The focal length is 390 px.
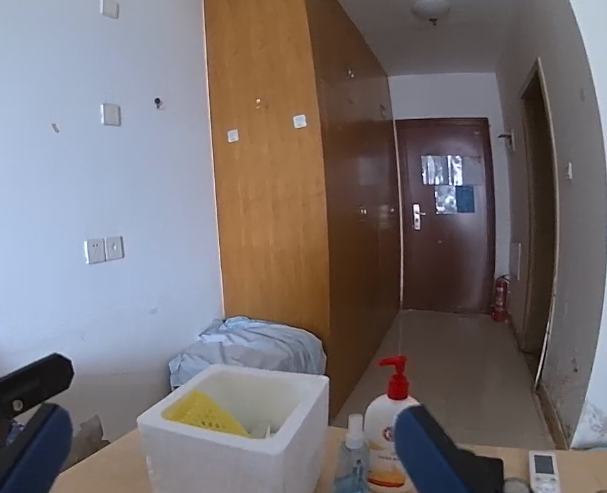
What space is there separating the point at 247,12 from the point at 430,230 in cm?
295.7

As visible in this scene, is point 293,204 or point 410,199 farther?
point 410,199

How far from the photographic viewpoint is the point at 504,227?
373.3 cm

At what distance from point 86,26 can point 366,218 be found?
197.7 cm

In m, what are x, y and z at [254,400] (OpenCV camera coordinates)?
(-0.063, 0.210, 0.500)

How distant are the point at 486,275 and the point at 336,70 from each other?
2.805 meters

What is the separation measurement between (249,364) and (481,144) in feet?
11.305

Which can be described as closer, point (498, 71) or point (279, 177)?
point (279, 177)

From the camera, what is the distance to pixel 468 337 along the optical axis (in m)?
3.209

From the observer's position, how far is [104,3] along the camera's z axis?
4.099 ft

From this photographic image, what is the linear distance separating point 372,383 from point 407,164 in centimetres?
249.6

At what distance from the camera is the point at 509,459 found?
486 mm

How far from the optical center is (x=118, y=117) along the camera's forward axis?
4.474 ft

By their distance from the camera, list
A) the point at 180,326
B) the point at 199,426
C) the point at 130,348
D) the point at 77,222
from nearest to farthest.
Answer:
the point at 199,426, the point at 77,222, the point at 130,348, the point at 180,326

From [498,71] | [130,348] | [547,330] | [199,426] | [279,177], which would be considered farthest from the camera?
[498,71]

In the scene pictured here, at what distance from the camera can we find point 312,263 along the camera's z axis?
1.845 m

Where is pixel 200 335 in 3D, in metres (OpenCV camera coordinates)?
(-0.503, 0.437, 1.829)

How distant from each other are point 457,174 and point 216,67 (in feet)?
9.411

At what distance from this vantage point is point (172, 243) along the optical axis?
5.487ft

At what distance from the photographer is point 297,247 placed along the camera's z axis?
6.119 ft

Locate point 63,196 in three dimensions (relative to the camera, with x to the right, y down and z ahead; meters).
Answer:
(-0.803, -0.193, 1.134)

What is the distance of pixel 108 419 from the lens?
126.2 cm
